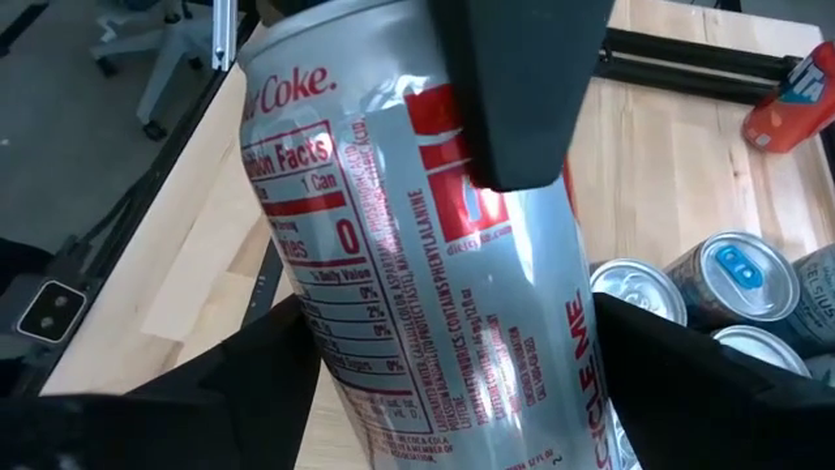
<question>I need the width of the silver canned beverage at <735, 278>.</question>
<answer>about 5.7 centimetres</answer>
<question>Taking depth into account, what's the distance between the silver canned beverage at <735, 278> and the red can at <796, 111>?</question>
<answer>about 35.5 centimetres</answer>
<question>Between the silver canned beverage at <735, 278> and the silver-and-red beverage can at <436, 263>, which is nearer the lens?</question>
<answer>the silver-and-red beverage can</answer>
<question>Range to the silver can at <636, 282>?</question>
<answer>about 23.1 centimetres</answer>
